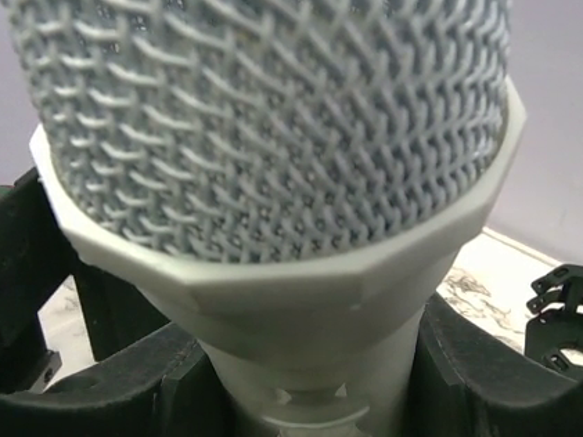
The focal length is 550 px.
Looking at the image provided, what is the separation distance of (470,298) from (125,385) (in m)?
0.546

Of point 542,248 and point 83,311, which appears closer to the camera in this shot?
point 83,311

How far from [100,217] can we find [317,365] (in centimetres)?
3.5

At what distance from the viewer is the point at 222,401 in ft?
0.313

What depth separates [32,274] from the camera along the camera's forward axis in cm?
21.4

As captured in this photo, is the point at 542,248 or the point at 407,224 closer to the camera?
the point at 407,224

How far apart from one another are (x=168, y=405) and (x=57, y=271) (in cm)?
17.8

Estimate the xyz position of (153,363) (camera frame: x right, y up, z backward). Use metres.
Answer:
(-0.021, -0.022, -0.086)

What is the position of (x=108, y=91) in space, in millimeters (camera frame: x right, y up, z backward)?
(-18, 12, -55)

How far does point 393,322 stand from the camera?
7.2 cm

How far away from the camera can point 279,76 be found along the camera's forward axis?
49mm

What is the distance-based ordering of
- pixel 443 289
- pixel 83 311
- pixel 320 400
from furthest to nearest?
pixel 443 289, pixel 83 311, pixel 320 400

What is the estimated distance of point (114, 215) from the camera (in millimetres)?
62

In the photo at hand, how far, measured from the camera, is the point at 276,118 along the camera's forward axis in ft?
0.168

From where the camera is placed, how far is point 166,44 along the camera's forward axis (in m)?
0.050

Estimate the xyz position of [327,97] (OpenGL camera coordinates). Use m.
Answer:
(0.003, 0.011, -0.050)

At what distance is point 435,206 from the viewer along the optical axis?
6.1cm

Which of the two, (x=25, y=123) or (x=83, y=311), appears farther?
(x=25, y=123)

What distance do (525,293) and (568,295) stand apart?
0.793 ft

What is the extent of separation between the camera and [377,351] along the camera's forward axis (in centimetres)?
7.9

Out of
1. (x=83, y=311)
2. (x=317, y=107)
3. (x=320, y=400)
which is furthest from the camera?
(x=83, y=311)

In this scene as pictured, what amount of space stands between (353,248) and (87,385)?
4.3cm
